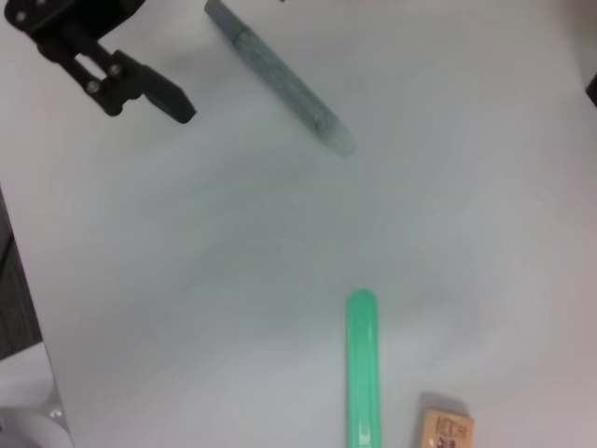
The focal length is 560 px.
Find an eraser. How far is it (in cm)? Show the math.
Pixel: (447, 430)
Edges: (423, 427), (473, 427)
Size in pixels = 473 − 423 = 50 px
Actual size ≈ 2.3 cm
Depth = focal length × actual size ÷ size in pixels = 560 × 2.3 ÷ 50 = 25.8 cm
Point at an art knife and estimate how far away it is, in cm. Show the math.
Pixel: (280, 80)
Edges: (269, 86), (288, 68)
Size in pixels = √((288 − 269)² + (86 − 68)²) = 26 px
Actual size ≈ 1.5 cm
Depth = focal length × actual size ÷ size in pixels = 560 × 1.5 ÷ 26 = 32.3 cm
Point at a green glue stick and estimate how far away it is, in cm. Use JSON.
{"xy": [361, 373], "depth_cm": 27.9}
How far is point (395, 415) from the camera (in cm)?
27.5
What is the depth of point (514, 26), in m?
0.327
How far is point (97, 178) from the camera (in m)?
0.332
